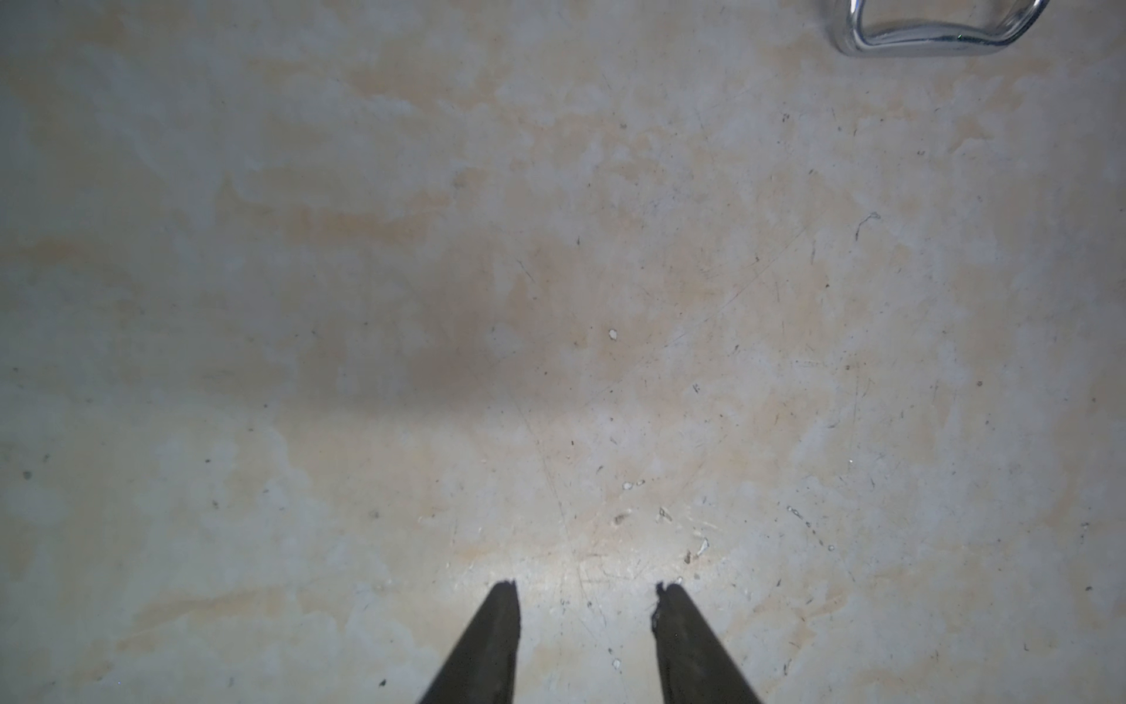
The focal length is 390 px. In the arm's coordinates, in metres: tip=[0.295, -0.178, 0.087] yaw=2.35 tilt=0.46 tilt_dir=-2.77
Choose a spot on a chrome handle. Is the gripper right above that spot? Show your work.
Chrome handle: at (916, 37)
Going straight down, the gripper lands at: (534, 478)
Offset right in the image ≈ 0.171 m
Offset up in the image ≈ 0.181 m
Image right, in the arm's axes = (cos(yaw), sin(yaw)) = (cos(2.35), sin(2.35)) = (-0.703, 0.711)
Image up, in the arm's axes = (-sin(yaw), cos(yaw)) = (-0.711, -0.703)
Move = offset right × image right + offset up × image up = 0.171 × (-0.703, 0.711) + 0.181 × (-0.711, -0.703) = (-0.249, -0.006) m
Target = tip + move = (0.295, -0.178) + (-0.249, -0.006) = (0.046, -0.184) m
Distance to move = √((-0.249)² + (-0.006)²) = 0.249 m
Lined up (within 0.02 m)? 0.249 ≥ 0.02, so no
